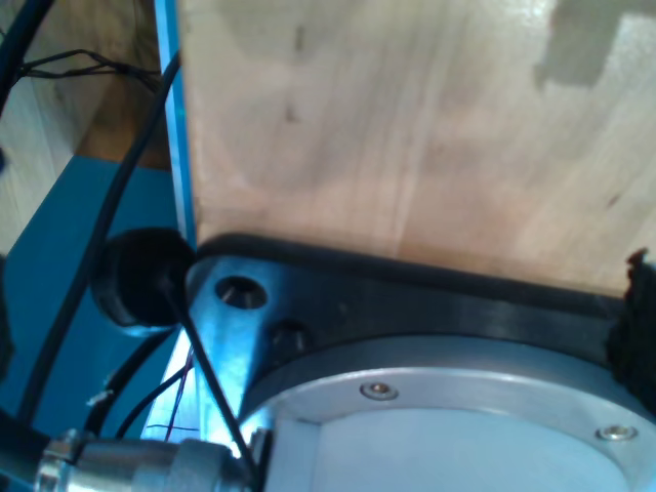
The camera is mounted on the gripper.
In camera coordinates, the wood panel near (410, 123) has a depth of 10.9 centimetres.
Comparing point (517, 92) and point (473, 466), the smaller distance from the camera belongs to point (517, 92).
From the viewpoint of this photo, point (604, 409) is 13.6 centimetres away.
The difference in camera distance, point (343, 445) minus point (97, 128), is -126.1 centimetres.
